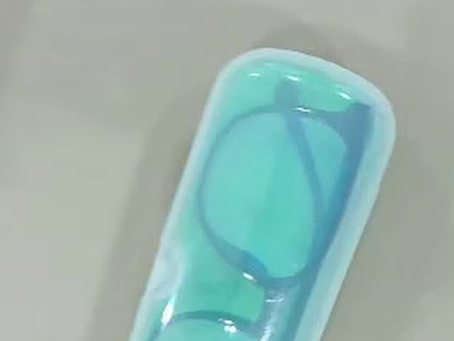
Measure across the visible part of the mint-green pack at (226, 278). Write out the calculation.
Physical size ≈ 6.5 cm
Endpoints: (158, 255), (330, 313)
Apparent size = sqrt((330 - 158)^2 + (313 - 255)^2) = 182 px
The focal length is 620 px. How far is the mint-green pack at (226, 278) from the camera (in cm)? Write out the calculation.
Depth = focal length * physical size / apparent size = 620 * 6.5 / 182 = 22.1 cm
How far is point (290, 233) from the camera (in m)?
0.208
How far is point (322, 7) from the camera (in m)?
0.211
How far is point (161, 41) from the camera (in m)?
0.208
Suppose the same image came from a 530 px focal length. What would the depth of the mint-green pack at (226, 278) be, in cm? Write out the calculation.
Depth = focal length * physical size / apparent size = 530 * 6.5 / 182 = 18.9 cm
